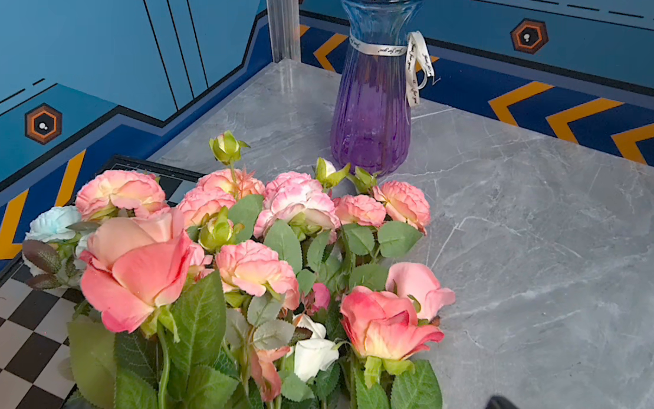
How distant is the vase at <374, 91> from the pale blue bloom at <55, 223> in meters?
About 0.357 m, straight-line.
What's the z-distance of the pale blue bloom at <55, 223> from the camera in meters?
I'd estimate 0.355 m.
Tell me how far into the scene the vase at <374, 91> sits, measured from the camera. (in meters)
About 0.462 m from the camera.
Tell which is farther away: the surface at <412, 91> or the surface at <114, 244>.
The surface at <412, 91> is further away.
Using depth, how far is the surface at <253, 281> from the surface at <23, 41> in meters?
Around 0.372 m.
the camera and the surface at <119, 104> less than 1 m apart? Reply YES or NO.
YES.
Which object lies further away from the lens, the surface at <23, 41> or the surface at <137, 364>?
The surface at <23, 41>, I'd say.
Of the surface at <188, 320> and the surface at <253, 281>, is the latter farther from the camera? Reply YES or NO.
YES.
